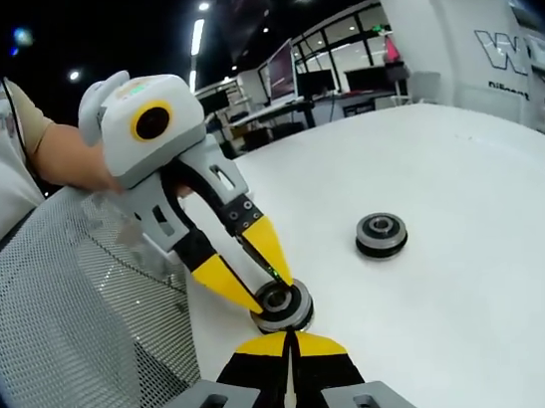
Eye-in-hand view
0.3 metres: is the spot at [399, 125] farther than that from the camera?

yes

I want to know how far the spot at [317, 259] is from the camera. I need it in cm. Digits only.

17.0

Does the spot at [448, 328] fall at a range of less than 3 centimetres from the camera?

no

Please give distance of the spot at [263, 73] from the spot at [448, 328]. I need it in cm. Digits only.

537.1

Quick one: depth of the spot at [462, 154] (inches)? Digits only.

9.6

